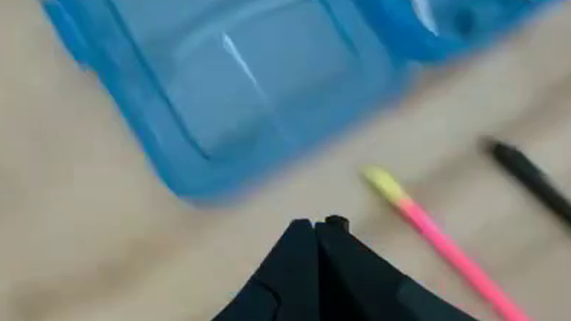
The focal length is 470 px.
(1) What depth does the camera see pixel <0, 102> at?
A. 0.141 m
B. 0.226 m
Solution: B.
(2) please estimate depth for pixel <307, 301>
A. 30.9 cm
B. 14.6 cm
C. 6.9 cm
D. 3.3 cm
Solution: C.
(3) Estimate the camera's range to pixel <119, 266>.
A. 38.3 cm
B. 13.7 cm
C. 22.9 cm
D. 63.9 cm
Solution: C.
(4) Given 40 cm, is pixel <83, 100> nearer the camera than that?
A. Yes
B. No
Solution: A.
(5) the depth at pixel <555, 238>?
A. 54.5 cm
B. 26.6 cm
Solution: B.
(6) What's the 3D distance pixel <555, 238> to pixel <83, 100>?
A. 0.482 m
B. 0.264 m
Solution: B.
